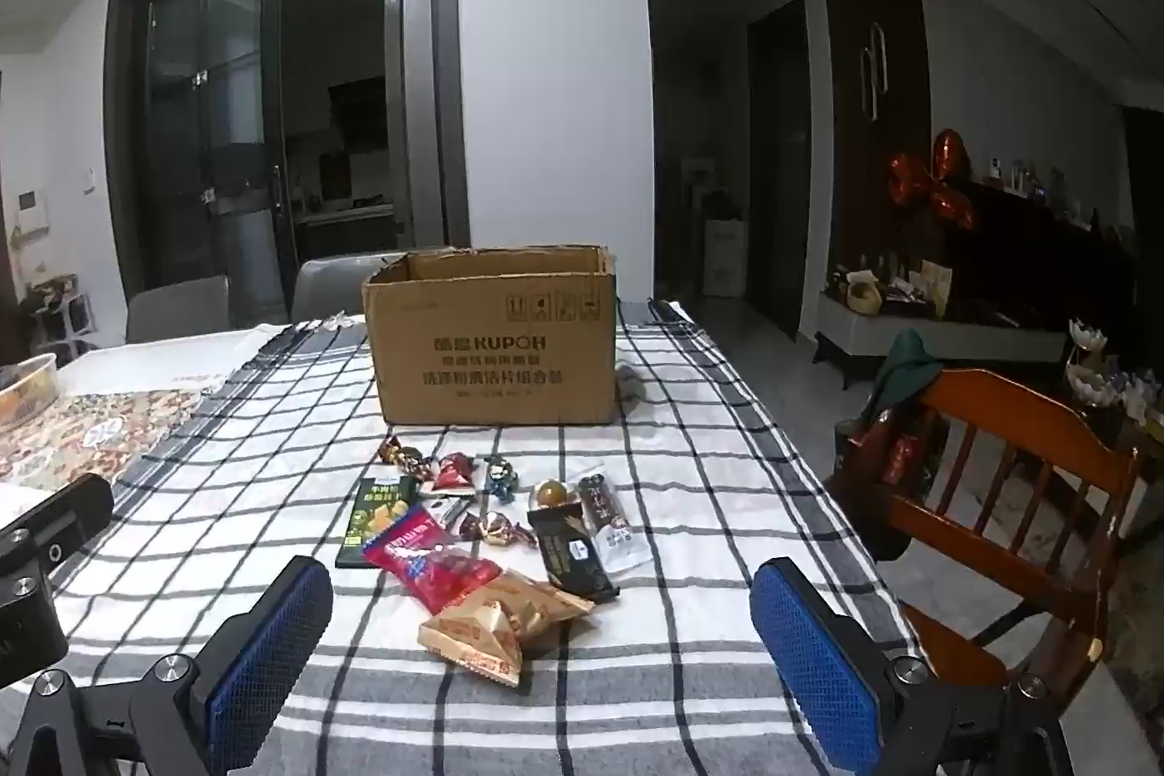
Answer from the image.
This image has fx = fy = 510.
From the camera's view, to catch the white bar at (608, 517) before it topples sideways into the green packet at (375, 517), put the support on its right or left side?
left
To decrease the gap between the black bar at (572, 548) and the green packet at (375, 517) by moving only the black bar at (572, 548), do I sweep it left or right in the image?
left
Comparing closeness to the camera, which of these claims is a mistake: the green packet at (375, 517) is nearer or the tan packet at (501, 618) is nearer?
the green packet is nearer
